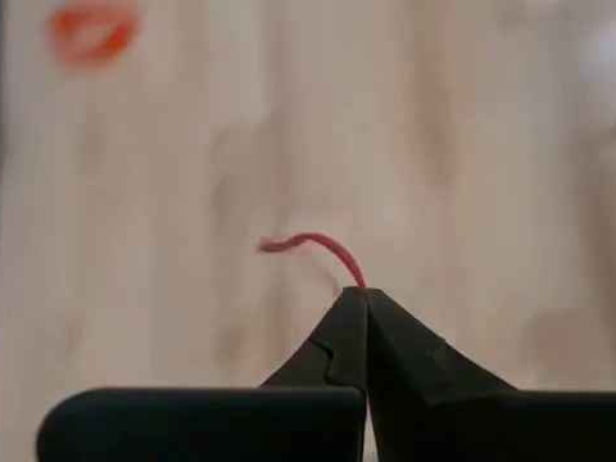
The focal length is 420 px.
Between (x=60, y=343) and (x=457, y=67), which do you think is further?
(x=457, y=67)

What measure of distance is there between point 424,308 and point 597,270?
0.147 meters

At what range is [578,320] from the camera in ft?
1.015

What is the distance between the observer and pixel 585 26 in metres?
0.354

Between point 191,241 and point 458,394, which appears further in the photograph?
point 191,241

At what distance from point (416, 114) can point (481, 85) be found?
64 mm

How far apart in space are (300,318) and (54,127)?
0.738 ft

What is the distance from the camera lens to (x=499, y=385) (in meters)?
0.059

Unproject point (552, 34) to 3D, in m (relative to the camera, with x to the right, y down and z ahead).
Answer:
(0.213, -0.172, 0.351)

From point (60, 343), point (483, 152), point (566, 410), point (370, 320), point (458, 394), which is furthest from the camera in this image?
point (483, 152)

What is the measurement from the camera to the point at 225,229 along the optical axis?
305 millimetres

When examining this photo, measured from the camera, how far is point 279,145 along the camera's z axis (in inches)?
12.50

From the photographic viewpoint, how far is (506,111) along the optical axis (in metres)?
0.335

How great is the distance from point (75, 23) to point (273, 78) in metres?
0.154

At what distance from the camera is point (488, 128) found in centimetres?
33.1

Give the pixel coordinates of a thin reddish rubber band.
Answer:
[340,249]

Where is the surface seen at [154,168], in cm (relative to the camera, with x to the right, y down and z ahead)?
(-11.1, -4.5, 30.9)

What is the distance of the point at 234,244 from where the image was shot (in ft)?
0.996
